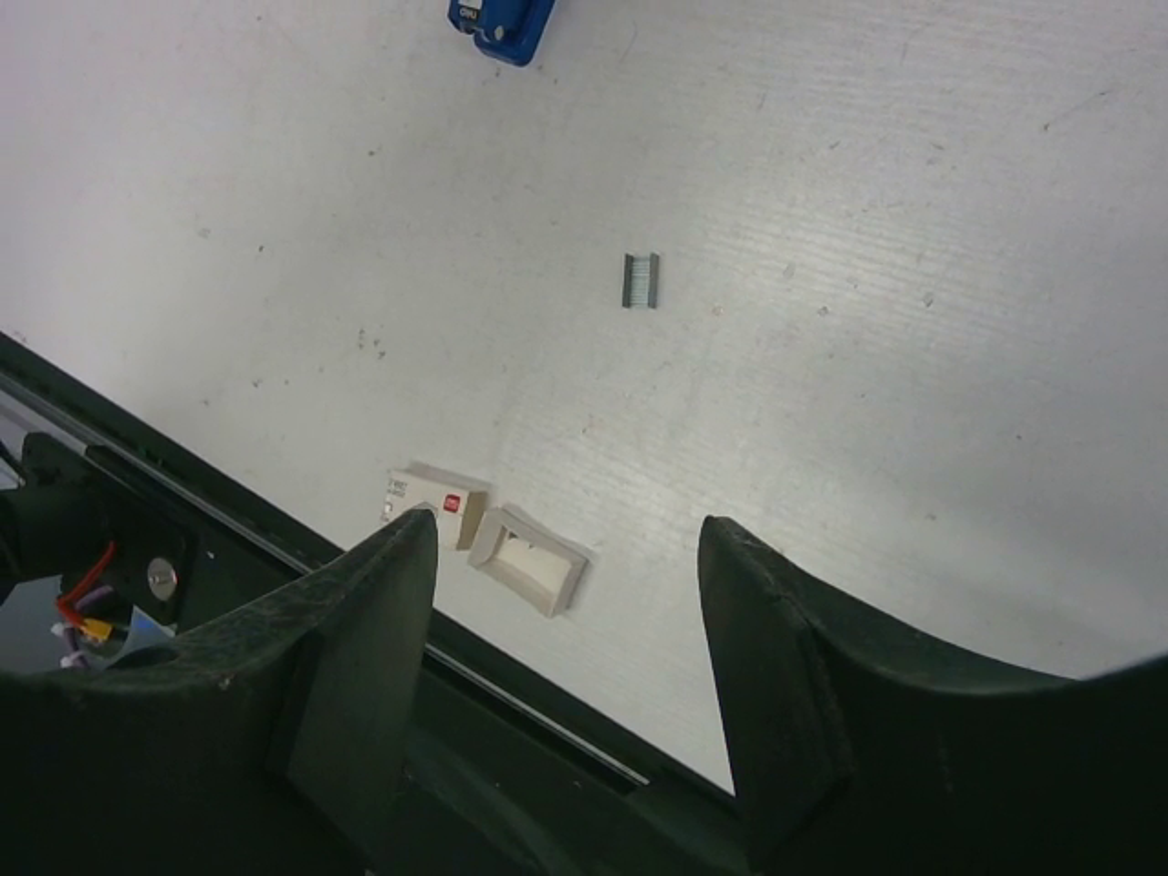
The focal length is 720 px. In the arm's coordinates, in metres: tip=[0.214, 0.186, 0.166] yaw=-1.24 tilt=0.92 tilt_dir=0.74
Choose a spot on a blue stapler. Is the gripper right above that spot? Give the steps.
Blue stapler: pixel (504, 26)
Spot straight below the gripper: (760, 464)
Error right in the picture ≈ -0.112 m
Error up in the picture ≈ 0.194 m
Picture right, in the arm's axes = (cos(yaw), sin(yaw)) = (cos(-1.24), sin(-1.24)) = (0.325, -0.946)
Picture up, in the arm's axes = (-sin(yaw), cos(yaw)) = (0.946, 0.325)
Move = error right · picture right + error up · picture up = -0.112 · (0.325, -0.946) + 0.194 · (0.946, 0.325) = (0.147, 0.169) m
Target = tip + move = (0.214, 0.186) + (0.147, 0.169) = (0.361, 0.355) m
Length of the move = √(0.147² + 0.169²) = 0.224 m
Lined up (within 0.02 m)? 0.224 ≥ 0.02, so no
